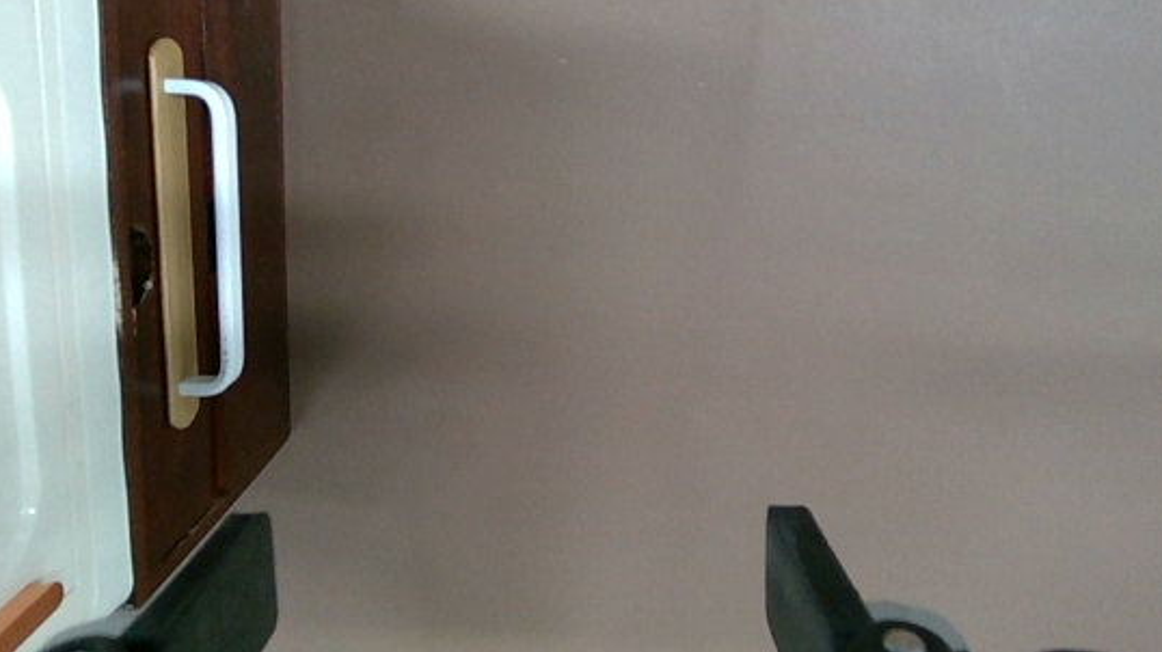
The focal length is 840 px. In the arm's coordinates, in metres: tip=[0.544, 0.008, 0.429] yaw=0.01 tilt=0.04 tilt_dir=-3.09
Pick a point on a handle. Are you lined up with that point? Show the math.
Handle: pixel (227, 238)
Where the gripper would land: (577, 188)
Error right in the image ~ -0.181 m
Error up in the image ~ -0.005 m
Image right, in the arm's axes = (cos(yaw), sin(yaw)) = (cos(0.01), sin(0.01)) = (1.000, 0.010)
Image up, in the arm's axes = (-sin(yaw), cos(yaw)) = (-0.010, 1.000)
Move = error right * image right + error up * image up = -0.181 * (1.000, 0.010) + (-0.005) * (-0.010, 1.000) = (-0.181, -0.007) m
New position = tip + move = (0.544, 0.008) + (-0.181, -0.007) = (0.363, 0.001) m
Distance to move = sqrt((-0.181)**2 + (-0.007)**2) = 0.181 m
Lined up (within 0.02 m)? 0.181 >= 0.02, so no
